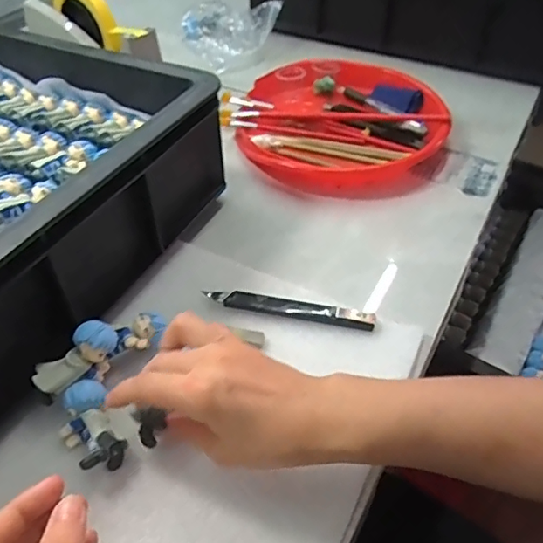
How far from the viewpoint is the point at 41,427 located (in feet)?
1.15

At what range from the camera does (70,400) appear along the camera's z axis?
1.136 ft

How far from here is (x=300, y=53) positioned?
81.2 cm

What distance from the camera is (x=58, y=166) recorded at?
445 mm

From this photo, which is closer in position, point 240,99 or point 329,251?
point 329,251

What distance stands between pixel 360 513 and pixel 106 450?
162 millimetres

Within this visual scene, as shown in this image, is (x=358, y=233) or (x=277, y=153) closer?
(x=358, y=233)

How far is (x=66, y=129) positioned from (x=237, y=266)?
20.4 cm

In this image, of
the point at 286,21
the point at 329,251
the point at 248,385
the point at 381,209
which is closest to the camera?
the point at 248,385

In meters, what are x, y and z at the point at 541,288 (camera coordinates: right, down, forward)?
(0.372, 0.023, 0.728)

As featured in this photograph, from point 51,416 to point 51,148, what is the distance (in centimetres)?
23.5

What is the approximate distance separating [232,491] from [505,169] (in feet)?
1.57

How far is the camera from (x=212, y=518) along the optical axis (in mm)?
319

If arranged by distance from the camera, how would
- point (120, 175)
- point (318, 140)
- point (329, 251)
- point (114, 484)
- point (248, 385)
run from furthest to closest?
point (318, 140) > point (329, 251) > point (120, 175) > point (114, 484) > point (248, 385)

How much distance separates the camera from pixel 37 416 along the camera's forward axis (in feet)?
1.16

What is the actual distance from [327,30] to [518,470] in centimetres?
74.2

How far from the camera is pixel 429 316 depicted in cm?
44.2

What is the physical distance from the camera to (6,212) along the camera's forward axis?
39.7cm

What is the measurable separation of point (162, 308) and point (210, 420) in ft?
0.55

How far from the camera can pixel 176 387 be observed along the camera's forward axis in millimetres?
290

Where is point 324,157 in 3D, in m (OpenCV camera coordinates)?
(0.061, -0.131, 0.611)

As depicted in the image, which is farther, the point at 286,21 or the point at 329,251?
the point at 286,21

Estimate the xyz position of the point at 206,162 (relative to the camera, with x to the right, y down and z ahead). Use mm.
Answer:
(-65, -108, 526)
